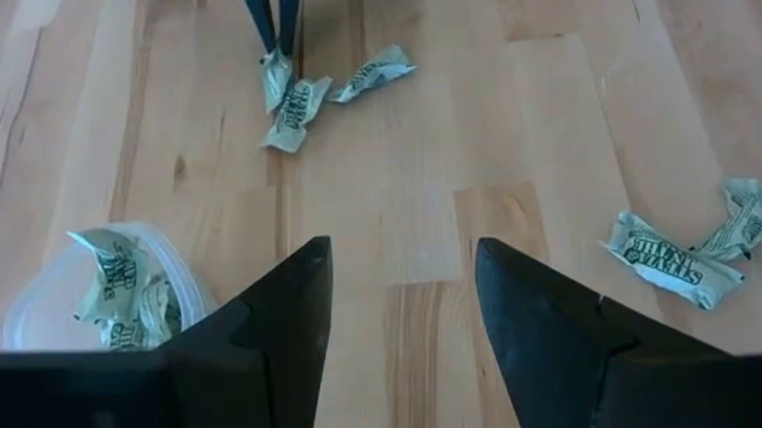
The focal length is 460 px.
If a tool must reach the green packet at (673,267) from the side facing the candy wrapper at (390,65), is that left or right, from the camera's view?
Left
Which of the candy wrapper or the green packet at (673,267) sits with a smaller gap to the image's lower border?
The green packet
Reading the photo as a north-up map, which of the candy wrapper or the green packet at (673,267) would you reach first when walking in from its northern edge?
The candy wrapper
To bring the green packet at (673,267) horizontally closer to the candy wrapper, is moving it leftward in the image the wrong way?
No
